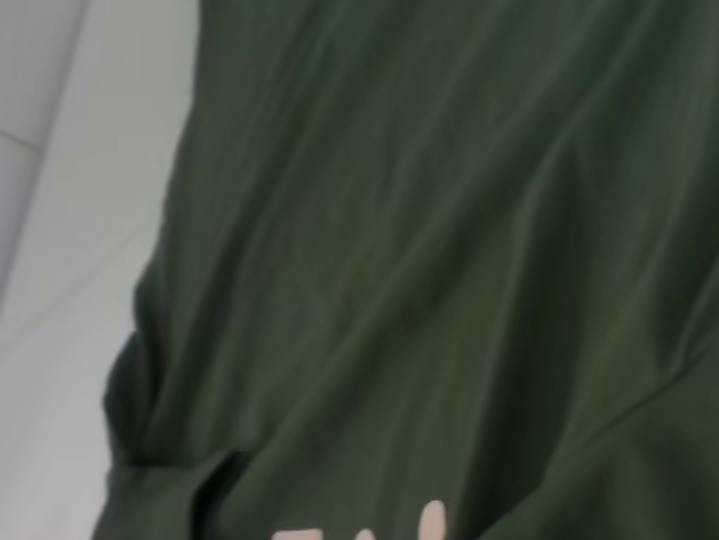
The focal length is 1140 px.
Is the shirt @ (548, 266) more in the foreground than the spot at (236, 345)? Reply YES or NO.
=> YES
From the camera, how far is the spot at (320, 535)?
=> 42.5 cm
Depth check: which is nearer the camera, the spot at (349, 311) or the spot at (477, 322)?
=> the spot at (477, 322)
